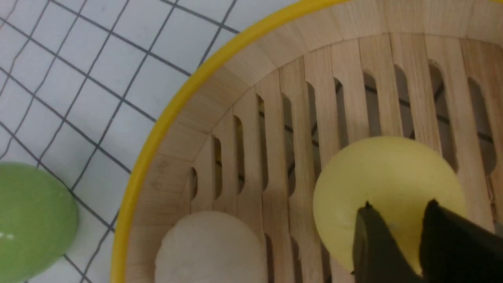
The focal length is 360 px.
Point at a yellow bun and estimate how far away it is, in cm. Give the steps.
Location: (386, 171)
Edges: (329, 161), (420, 234)
Size in pixels = sqrt((420 - 329)^2 + (234 - 161)^2) = 117 px
Real size ≈ 3.9 cm
Distance from the camera = focal length * real size / size in pixels = 360 * 3.9 / 117 = 12.0 cm
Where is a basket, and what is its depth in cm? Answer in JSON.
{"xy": [327, 79], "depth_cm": 18.0}
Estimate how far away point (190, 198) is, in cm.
19.7
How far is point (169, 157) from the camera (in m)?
0.18
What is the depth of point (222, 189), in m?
0.19
